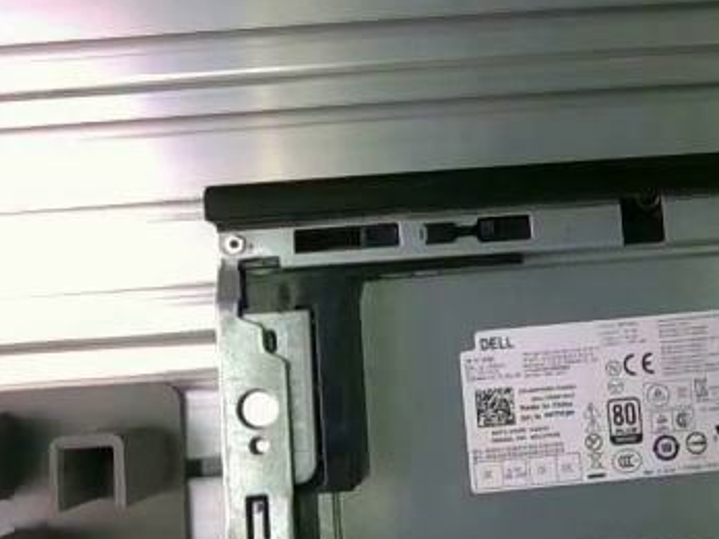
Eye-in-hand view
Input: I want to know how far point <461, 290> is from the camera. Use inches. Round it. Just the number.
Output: 8
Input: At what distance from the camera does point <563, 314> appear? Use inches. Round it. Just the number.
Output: 8
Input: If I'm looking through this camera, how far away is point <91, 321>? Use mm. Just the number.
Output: 395
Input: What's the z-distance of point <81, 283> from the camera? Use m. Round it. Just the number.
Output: 0.40
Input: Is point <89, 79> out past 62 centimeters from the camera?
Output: no
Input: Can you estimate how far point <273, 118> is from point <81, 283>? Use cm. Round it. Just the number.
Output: 12
